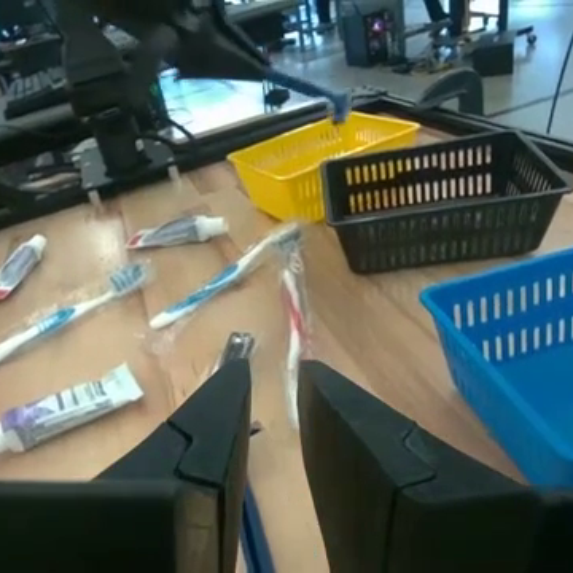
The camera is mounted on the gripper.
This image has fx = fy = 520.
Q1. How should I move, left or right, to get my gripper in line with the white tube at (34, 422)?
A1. left

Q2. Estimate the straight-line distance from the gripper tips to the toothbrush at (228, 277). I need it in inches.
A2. 12

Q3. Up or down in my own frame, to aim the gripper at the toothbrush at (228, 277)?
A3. down

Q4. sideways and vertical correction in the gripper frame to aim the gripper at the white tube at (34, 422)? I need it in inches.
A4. left: 5, then down: 5

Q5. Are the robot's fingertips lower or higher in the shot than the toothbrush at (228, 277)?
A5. lower

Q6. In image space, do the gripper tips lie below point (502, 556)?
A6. no

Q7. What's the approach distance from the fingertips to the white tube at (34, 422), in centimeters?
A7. 15

